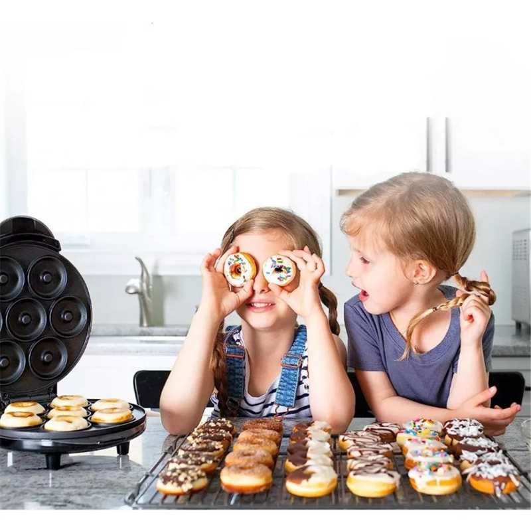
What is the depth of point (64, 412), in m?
1.346
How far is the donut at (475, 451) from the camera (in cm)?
123.6
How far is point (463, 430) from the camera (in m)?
1.339
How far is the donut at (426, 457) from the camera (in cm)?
116.0
